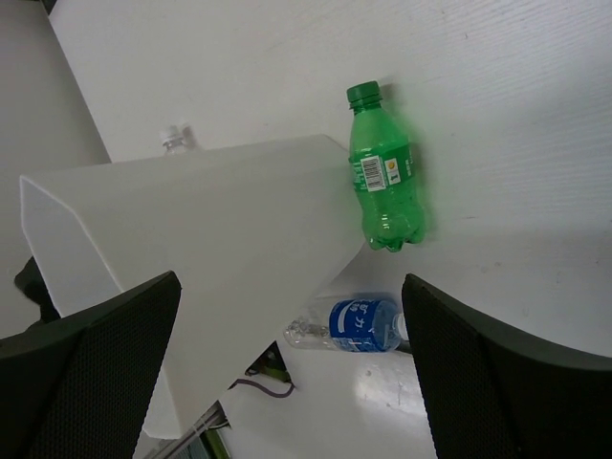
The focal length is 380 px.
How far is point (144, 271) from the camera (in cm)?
21.5
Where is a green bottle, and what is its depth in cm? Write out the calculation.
Location: (381, 158)
Endpoints: (365, 83), (398, 250)
Apparent size = √((398 - 365)² + (250 - 83)²) = 170 px
Actual size ≈ 16.2 cm
Distance from the camera = focal length × actual size / apparent size = 380 × 16.2 / 170 = 36.2 cm
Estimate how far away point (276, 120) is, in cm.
47.1
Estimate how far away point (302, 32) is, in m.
0.398
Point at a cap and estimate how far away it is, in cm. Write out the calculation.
Location: (368, 90)
Endpoints: (347, 95), (379, 90)
Apparent size = √((379 - 347)² + (95 - 90)²) = 32 px
Actual size ≈ 2.9 cm
Distance from the camera = focal length × actual size / apparent size = 380 × 2.9 / 32 = 34.4 cm
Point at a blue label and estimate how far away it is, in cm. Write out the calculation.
Location: (351, 317)
Endpoints: (356, 300), (356, 351)
Apparent size = 351 - 300 = 51 px
Actual size ≈ 6.0 cm
Distance from the camera = focal length × actual size / apparent size = 380 × 6.0 / 51 = 44.7 cm
